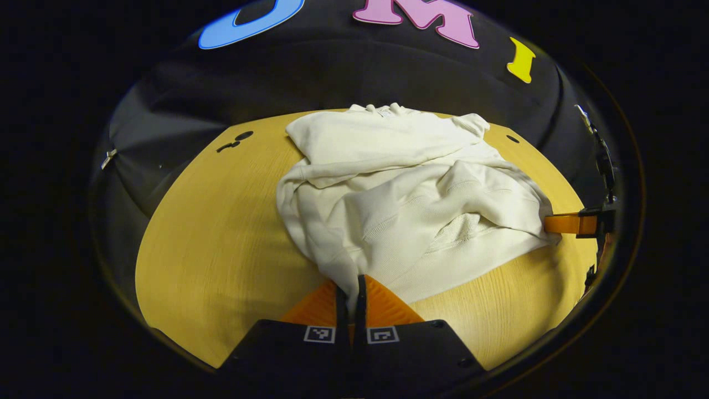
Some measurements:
Estimate the camera's range to the cream sweatshirt at <410, 199>. Roughly is fine. Say it as you would aloud.
Answer: Sixteen centimetres
Estimate the camera's range to point <354, 200>. Roughly is fine. Say it as you would aloud.
Answer: Seventeen centimetres
Estimate the camera's range to the round wooden table at <221, 233>. Roughly is fine. Say it as you would aloud.
Answer: Eighteen centimetres
Estimate the camera's range to the black cloth wall at <343, 72>. Roughly is fine. Say it as you would aloud.
Answer: Thirty-three centimetres
Estimate the camera's range to point <303, 247>. Roughly is fine. Say it as you would aloud.
Answer: Sixteen centimetres
Estimate the camera's range to point <241, 230>. Roughly is fine. Say it as you would aloud.
Answer: Eighteen centimetres
How much farther from the camera is point <297, 160> than point <240, 199>? Roughly is fine. Say it as you would aloud.
Answer: Six centimetres
Please report the distance between the lens and point <362, 255>. Roughly is fine. Say it as you would aloud.
Answer: Fifteen centimetres
